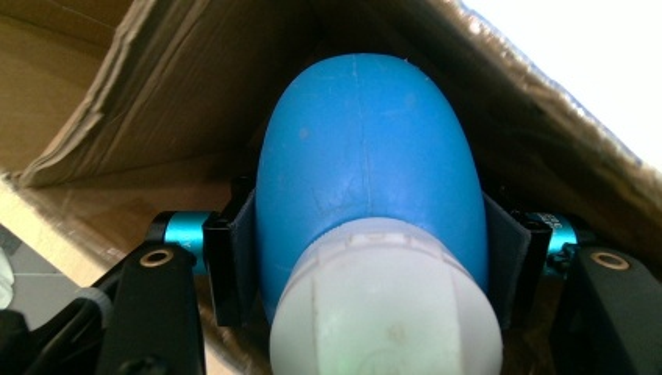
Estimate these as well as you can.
(1) Check which of the spot at <66, 61> and the spot at <594, 89> is farther from the camera.
Solution: the spot at <594, 89>
(2) Estimate, in the real 3D scene, the distance from the spot at <644, 71> to the spot at <38, 108>. No need to be exact.
Solution: 0.31 m
(3) Measure how far the spot at <547, 39> and the spot at <594, 89> are from each other. No need to be exact.
Solution: 0.04 m
